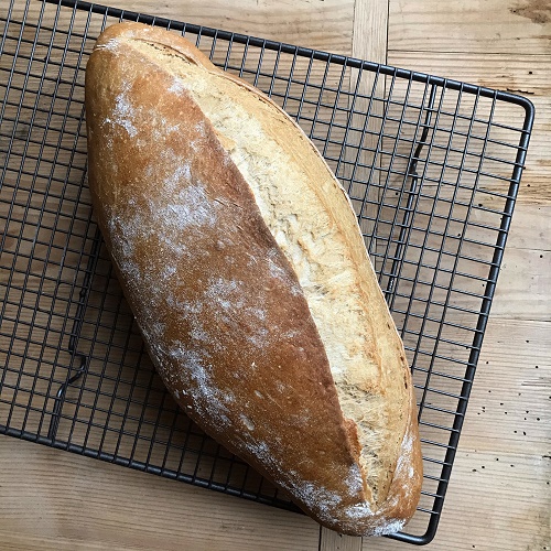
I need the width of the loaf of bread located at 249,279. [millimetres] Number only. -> 128
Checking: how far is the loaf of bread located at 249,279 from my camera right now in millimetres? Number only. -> 547
